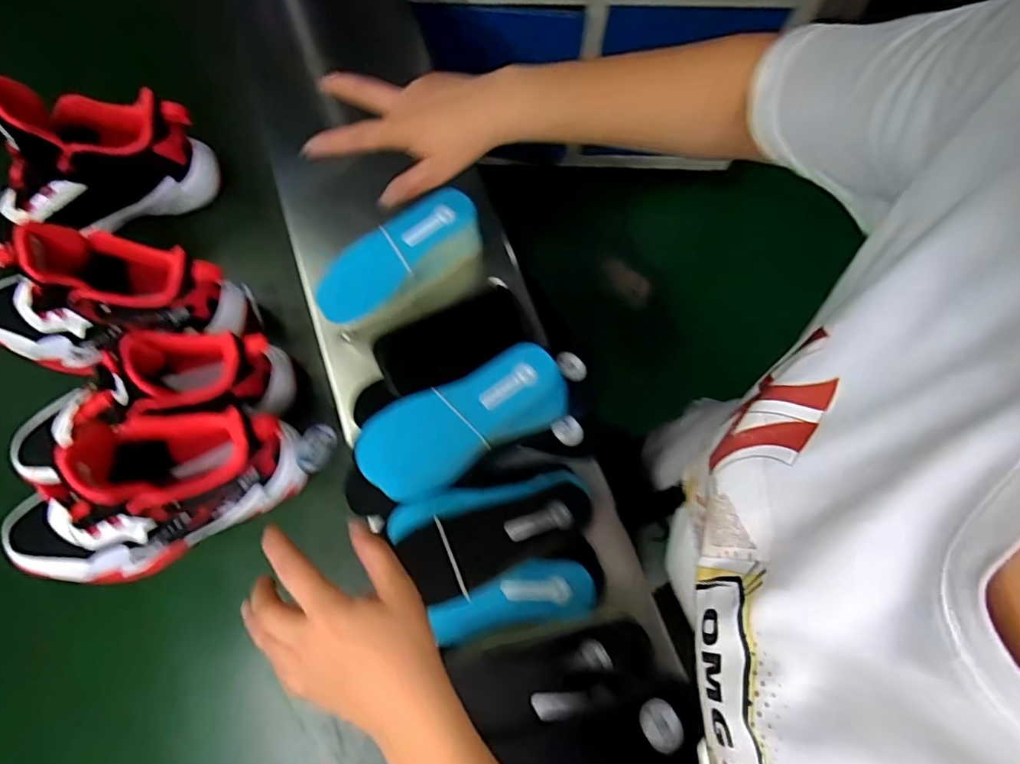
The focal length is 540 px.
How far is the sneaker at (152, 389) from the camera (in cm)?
52.2
